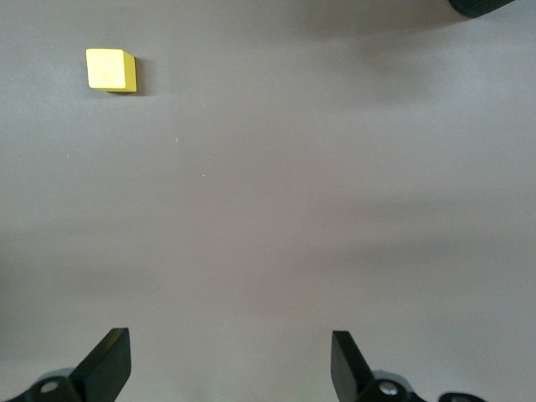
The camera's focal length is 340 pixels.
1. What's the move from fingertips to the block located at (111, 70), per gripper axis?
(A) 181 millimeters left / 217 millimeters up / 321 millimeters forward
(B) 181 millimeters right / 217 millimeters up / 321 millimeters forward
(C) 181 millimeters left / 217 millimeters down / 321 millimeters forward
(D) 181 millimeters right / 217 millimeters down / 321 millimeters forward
A
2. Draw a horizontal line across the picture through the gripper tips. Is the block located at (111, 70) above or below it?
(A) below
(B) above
B
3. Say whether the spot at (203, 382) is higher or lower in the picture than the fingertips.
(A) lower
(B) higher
A
